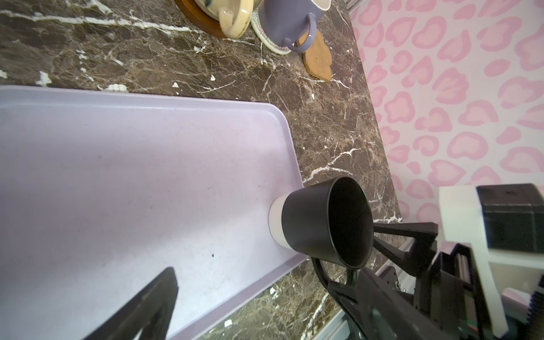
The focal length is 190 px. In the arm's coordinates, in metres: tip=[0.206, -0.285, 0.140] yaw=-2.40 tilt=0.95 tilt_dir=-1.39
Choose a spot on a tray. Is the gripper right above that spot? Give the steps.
Tray: pixel (142, 183)
Where the gripper would land: (185, 255)
Offset right in the image ≈ -0.047 m
Offset up in the image ≈ 0.063 m
Image right, in the arm's axes = (cos(yaw), sin(yaw)) = (cos(-2.40), sin(-2.40)) = (-0.737, -0.675)
Image up, in the arm's axes = (-sin(yaw), cos(yaw)) = (0.675, -0.737)
Move = offset right * image right + offset up * image up = -0.047 * (-0.737, -0.675) + 0.063 * (0.675, -0.737) = (0.077, -0.015) m
Target = tip + move = (0.206, -0.285) + (0.077, -0.015) = (0.283, -0.300) m
Length of the move = sqrt(0.077^2 + (-0.015)^2) = 0.078 m
Lined up (within 0.02 m)? 0.078 >= 0.02, so no
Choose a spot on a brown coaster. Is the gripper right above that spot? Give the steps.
Brown coaster: pixel (318, 58)
Where the gripper would land: (185, 255)
Offset right in the image ≈ 0.235 m
Offset up in the image ≈ 0.360 m
Image right, in the arm's axes = (cos(yaw), sin(yaw)) = (cos(-2.40), sin(-2.40)) = (-0.737, -0.675)
Image up, in the arm's axes = (-sin(yaw), cos(yaw)) = (0.675, -0.737)
Move = offset right * image right + offset up * image up = 0.235 * (-0.737, -0.675) + 0.360 * (0.675, -0.737) = (0.070, -0.424) m
Target = tip + move = (0.206, -0.285) + (0.070, -0.424) = (0.276, -0.709) m
Length of the move = sqrt(0.070^2 + (-0.424)^2) = 0.430 m
Lined up (within 0.02 m)? 0.430 >= 0.02, so no
